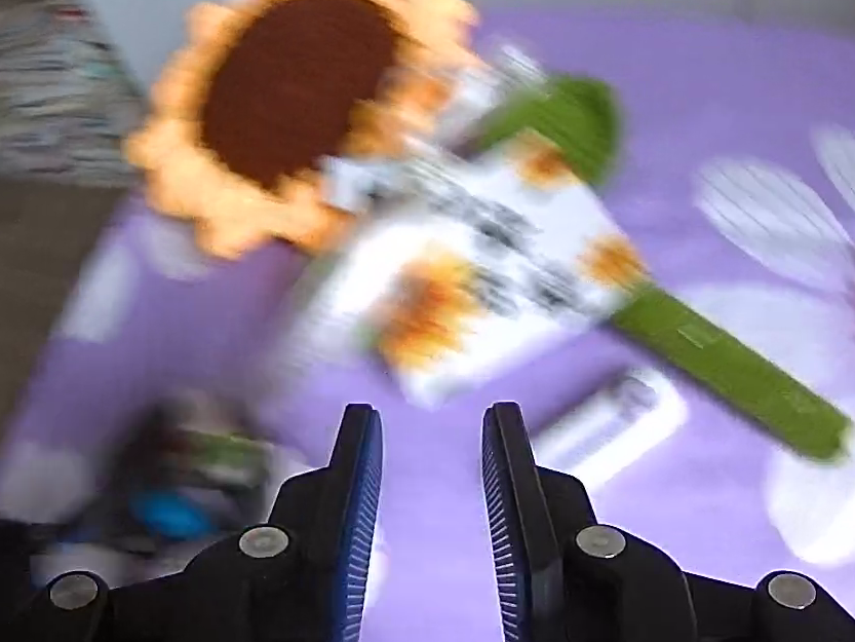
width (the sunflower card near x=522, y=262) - 10.7 cm
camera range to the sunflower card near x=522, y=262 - 26.5 cm
